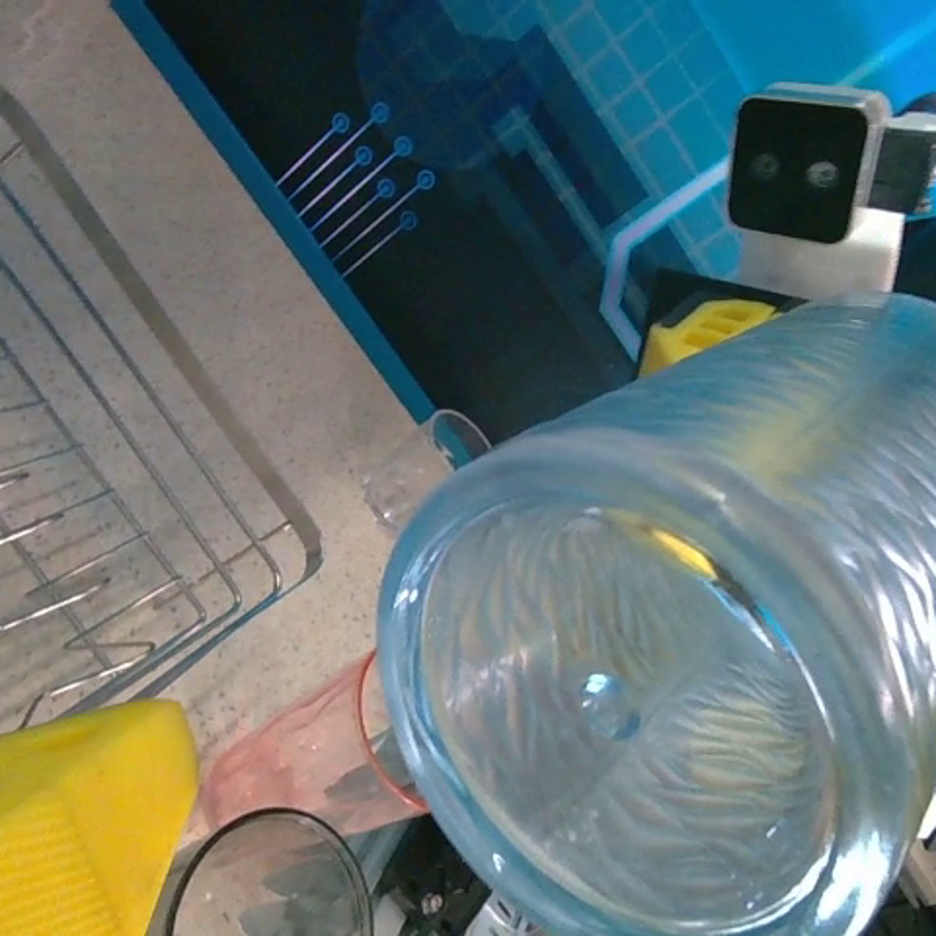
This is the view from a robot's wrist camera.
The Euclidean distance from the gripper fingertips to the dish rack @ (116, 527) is 42.9 centimetres.
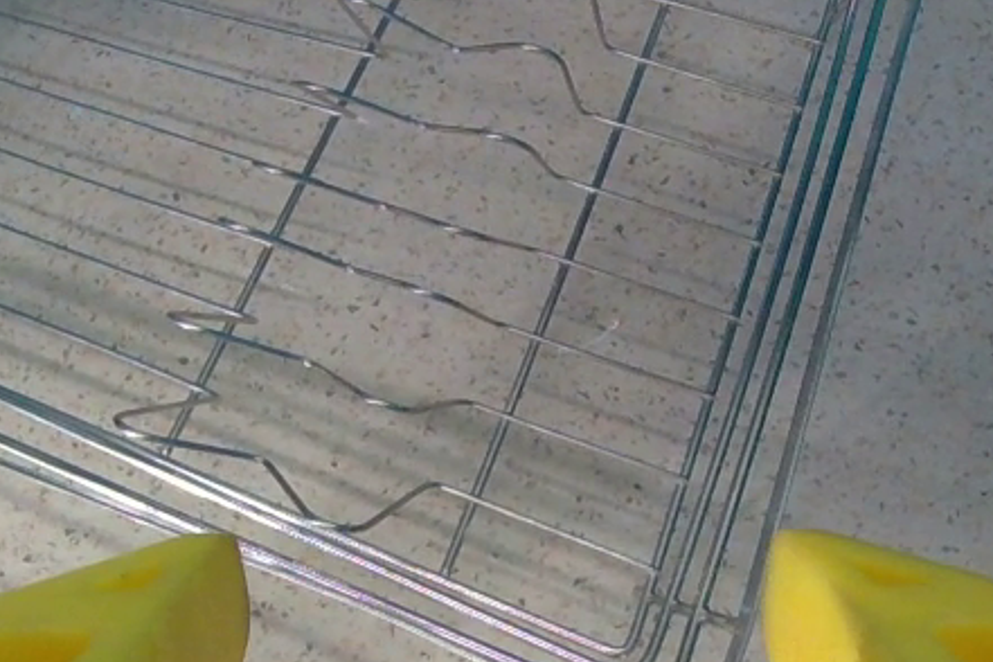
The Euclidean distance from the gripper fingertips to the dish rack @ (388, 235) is 27.6 centimetres.
